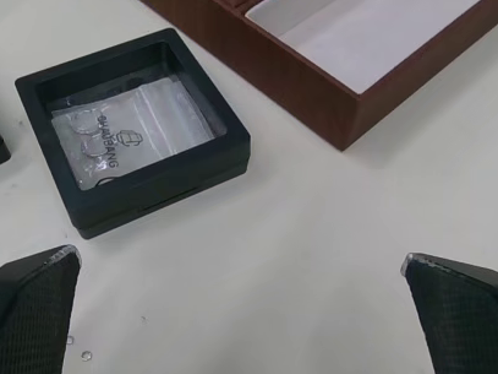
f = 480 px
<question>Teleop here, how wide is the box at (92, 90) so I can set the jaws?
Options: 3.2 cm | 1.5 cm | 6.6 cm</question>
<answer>6.6 cm</answer>
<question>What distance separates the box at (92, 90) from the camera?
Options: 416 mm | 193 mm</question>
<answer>193 mm</answer>
